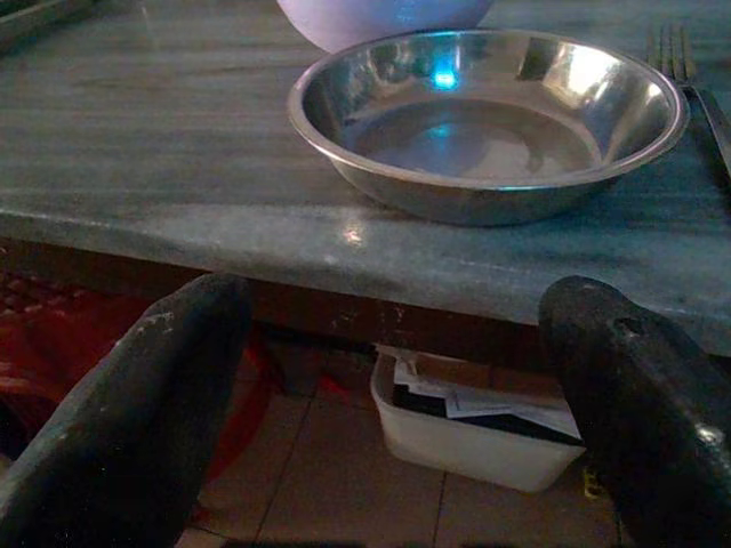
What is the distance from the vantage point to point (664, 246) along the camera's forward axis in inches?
6.64

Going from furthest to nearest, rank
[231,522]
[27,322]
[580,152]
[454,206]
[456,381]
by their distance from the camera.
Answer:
1. [231,522]
2. [456,381]
3. [27,322]
4. [580,152]
5. [454,206]

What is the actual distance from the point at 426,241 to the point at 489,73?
11.6cm

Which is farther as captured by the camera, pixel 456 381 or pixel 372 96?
pixel 456 381

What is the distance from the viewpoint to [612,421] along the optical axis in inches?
2.93

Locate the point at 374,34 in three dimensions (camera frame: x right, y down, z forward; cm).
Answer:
(0.2, -12.4, 24.2)

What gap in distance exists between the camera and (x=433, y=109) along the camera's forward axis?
0.242 metres

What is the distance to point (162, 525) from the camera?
0.214 ft

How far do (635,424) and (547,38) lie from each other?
0.202 meters

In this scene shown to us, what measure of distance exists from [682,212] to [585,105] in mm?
64

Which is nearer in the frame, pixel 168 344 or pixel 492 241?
pixel 168 344

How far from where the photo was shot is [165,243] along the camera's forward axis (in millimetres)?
190

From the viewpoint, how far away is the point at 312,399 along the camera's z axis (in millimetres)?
945

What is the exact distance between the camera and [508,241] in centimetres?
17.1

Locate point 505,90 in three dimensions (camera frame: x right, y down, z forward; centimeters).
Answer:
(6.8, -9.2, 23.5)

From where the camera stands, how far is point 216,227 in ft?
0.623

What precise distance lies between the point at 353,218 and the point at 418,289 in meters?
0.042

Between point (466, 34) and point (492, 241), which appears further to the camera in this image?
point (466, 34)

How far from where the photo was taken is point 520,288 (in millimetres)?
160

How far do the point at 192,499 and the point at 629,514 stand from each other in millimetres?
68

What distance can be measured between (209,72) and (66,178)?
0.130 metres

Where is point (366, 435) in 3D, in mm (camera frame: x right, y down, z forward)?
(-8, 309, 887)

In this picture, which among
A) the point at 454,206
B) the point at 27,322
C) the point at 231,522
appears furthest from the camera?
the point at 231,522
